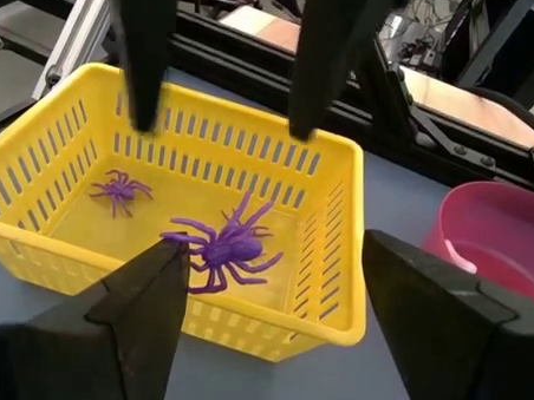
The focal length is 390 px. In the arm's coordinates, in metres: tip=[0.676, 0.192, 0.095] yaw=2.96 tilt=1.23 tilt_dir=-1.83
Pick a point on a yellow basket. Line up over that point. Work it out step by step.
Yellow basket: at (5, 188)
Spot straight below the gripper: (256, 305)
Error right in the image ≈ -0.103 m
Error up in the image ≈ 0.049 m
Image right, in the arm's axes = (cos(yaw), sin(yaw)) = (cos(2.96), sin(2.96)) = (-0.984, 0.181)
Image up, in the arm's axes = (-sin(yaw), cos(yaw)) = (-0.181, -0.984)
Move = error right × image right + error up × image up = -0.103 × (-0.984, 0.181) + 0.049 × (-0.181, -0.984) = (0.092, -0.067) m
Target = tip + move = (0.676, 0.192) + (0.092, -0.067) = (0.768, 0.125) m
Distance to move = √(0.092² + (-0.067)²) = 0.114 m
Lined up already (within 0.02 m)? 0.114 ≥ 0.02, so no
